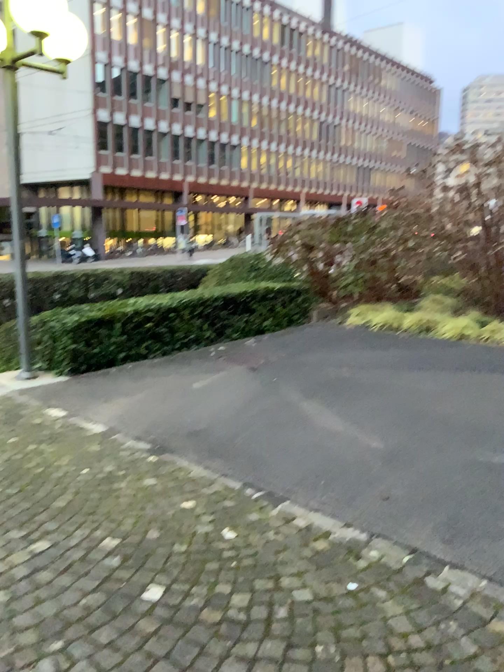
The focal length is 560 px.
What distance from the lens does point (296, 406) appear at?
16.2 feet

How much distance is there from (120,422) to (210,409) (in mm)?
778

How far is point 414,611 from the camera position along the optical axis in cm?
228

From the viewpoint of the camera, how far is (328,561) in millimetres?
2625

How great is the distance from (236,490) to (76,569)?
1070 millimetres

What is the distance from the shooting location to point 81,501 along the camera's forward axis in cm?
322

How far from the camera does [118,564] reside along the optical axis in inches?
102

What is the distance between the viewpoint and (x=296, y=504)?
10.5 ft

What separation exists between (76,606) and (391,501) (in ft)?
5.89

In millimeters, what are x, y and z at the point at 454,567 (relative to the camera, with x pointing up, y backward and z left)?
(-1109, -2596, -945)

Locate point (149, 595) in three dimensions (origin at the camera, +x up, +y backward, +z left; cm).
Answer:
(-113, -237, 43)

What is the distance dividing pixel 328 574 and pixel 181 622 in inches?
27.6

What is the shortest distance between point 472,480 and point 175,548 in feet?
6.30

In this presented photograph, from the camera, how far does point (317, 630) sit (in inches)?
85.1

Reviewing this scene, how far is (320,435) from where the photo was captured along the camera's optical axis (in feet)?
14.0

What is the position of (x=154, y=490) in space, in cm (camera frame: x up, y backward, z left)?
(-97, -334, 58)

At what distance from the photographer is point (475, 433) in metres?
4.34
